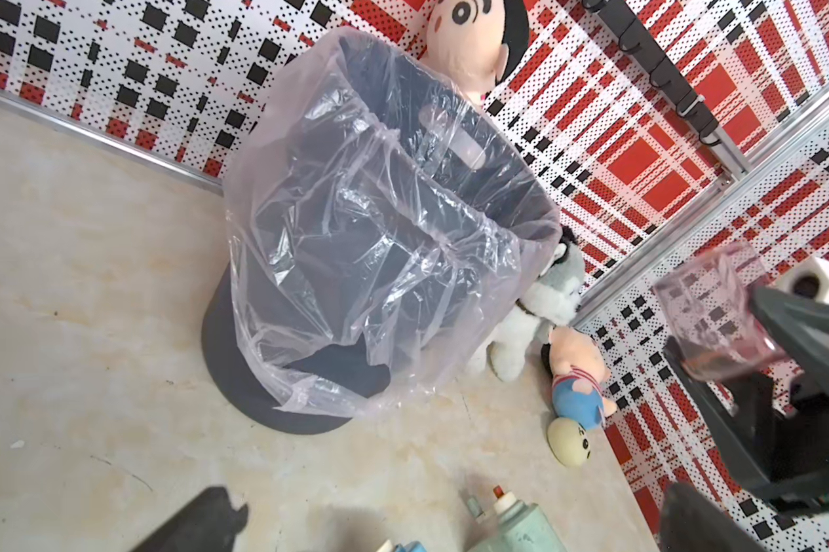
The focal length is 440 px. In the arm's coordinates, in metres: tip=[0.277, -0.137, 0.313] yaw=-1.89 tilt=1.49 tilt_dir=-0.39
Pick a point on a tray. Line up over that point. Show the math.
Tray: at (707, 312)
Going straight down, the gripper lands: below the picture
Gap right in the picture ~ 0.142 m
Gap up in the picture ~ 0.127 m
Picture right, in the arm's axes = (cos(yaw), sin(yaw)) = (cos(-1.89), sin(-1.89)) = (-0.314, -0.949)
Picture up, in the arm's axes = (-sin(yaw), cos(yaw)) = (0.949, -0.314)
Move = gap right * picture right + gap up * picture up = 0.142 * (-0.314, -0.949) + 0.127 * (0.949, -0.314) = (0.076, -0.175) m
New position = tip + move = (0.277, -0.137) + (0.076, -0.175) = (0.353, -0.312) m
Distance to move = sqrt(0.076**2 + (-0.175)**2) = 0.191 m
Lined up before moving (within 0.02 m)? 0.191 >= 0.02, so no
